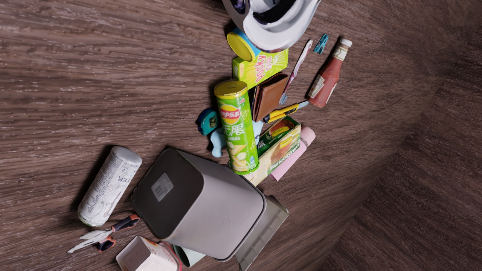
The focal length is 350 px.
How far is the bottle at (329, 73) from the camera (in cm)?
101.6
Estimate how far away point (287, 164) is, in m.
1.093
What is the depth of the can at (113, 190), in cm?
63.4
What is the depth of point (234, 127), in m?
0.739
